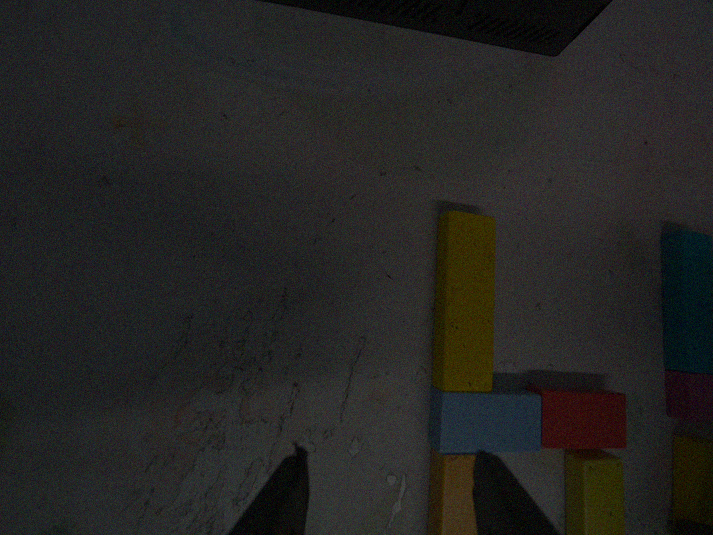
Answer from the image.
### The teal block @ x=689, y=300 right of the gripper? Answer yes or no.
Yes

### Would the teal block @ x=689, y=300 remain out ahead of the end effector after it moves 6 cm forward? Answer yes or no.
Yes

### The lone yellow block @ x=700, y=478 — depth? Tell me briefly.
The lone yellow block @ x=700, y=478 sits about 21.1 cm away.

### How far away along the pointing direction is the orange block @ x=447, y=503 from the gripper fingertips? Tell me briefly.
Something like 3.7 cm.

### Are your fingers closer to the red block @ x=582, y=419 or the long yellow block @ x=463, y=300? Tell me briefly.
The long yellow block is the closer one.

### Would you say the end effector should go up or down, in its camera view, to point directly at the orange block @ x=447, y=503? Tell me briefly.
I'd say down.

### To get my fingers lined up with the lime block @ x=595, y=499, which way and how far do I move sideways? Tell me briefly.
That's 11.5 cm right.

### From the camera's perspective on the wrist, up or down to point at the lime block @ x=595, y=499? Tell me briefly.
That's a move down.

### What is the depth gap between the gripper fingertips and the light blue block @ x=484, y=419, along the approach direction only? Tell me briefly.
6.0 cm from the fingertips.

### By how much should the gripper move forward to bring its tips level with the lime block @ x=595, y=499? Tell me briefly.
5.1 cm ahead.

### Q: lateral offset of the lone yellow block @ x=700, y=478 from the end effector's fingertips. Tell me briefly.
Something like 19.3 cm right.

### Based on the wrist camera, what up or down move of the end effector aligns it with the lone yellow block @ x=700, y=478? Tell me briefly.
Nudge it 12.0 cm down.

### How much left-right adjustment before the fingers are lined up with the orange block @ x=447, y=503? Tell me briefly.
For the orange block @ x=447, y=503: 2.7 cm right.

